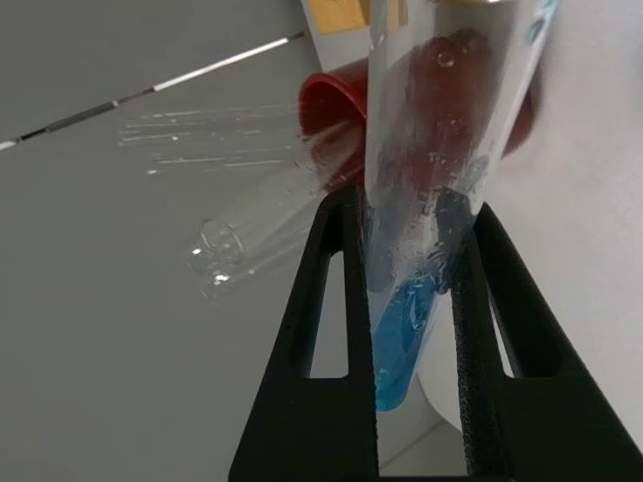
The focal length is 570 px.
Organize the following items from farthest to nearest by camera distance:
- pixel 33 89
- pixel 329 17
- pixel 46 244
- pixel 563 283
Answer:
pixel 46 244, pixel 33 89, pixel 563 283, pixel 329 17

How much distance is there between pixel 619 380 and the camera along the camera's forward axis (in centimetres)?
30.7

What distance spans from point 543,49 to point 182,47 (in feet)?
0.83

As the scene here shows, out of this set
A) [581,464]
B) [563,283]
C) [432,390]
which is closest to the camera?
[581,464]

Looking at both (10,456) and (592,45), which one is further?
(10,456)

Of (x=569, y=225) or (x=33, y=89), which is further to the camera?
(x=33, y=89)

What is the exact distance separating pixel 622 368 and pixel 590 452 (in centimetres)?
27.1

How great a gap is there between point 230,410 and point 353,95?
335 millimetres

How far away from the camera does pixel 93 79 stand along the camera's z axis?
0.38 meters

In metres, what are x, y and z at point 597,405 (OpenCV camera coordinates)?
(0.037, 0.022, 0.074)

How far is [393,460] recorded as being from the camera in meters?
0.58

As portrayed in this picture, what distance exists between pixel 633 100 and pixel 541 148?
6.0 cm

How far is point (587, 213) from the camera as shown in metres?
0.27

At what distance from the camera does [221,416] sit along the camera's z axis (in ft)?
1.58

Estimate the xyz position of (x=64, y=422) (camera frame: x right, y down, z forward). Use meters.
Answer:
(-0.186, 0.131, 0.423)

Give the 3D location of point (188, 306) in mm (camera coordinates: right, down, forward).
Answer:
(-102, 51, 445)

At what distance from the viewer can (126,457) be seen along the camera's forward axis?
451 mm

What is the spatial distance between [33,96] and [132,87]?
60 millimetres

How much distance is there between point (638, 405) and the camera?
30.3 cm

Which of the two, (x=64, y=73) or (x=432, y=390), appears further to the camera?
(x=432, y=390)

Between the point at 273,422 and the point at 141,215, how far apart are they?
1.181 ft

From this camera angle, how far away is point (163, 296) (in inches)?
17.11

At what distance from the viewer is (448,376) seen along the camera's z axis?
0.51m
